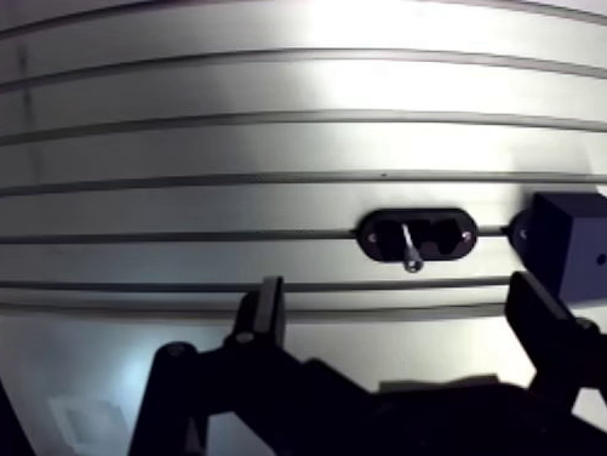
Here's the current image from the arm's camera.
Estimate the distance between the camera and the spot at pixel (301, 279). Give it in inches. Round it.
Answer: 16
Which one's further back, the blue block at (587, 249) or the spot at pixel (492, 248)?
Answer: spot at pixel (492, 248)
Say how far the desk at (288, 132) is from the black holder at (450, 234). Give it in inches. Round it.
Answer: 6
Straight-line distance, the blue block at (587, 249) to the spot at pixel (92, 89), in inches? Round it.
Answer: 17
Checking: how far is the desk at (288, 132) from my camera right now, in inches? Round it.
Answer: 14
How far back from the lens is the spot at pixel (224, 83), in inches? Round it.
Answer: 14
Less than 9 in from the camera: is that where the black holder at (450, 234) is? Yes or no?
Answer: no
